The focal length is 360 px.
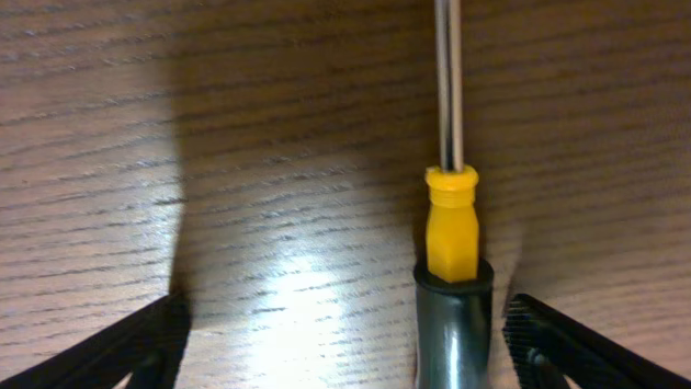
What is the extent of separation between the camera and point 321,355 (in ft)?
0.33

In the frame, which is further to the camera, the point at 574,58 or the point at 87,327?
the point at 87,327

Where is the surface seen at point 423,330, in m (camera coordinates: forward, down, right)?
(0.083, 0.032, 0.018)

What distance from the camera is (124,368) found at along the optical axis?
0.227 ft

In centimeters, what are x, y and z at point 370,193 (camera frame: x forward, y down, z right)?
(8.3, 0.0, 0.6)

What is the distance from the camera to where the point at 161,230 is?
8.5 centimetres

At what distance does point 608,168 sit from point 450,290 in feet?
0.15

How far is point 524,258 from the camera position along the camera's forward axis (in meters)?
0.09

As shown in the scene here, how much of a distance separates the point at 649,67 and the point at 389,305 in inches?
3.11

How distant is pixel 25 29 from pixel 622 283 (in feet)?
0.49

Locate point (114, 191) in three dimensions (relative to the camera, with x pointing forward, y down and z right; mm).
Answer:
(81, -1, -53)

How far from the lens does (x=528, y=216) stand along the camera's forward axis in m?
0.09

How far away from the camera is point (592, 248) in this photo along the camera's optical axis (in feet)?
0.29

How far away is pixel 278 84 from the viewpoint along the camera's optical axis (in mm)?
73

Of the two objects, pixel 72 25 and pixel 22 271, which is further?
pixel 22 271

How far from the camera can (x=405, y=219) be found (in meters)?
0.09

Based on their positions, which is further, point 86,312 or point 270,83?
point 86,312

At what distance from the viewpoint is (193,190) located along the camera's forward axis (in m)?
0.08

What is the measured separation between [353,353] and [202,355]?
0.141ft

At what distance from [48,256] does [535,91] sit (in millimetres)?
120
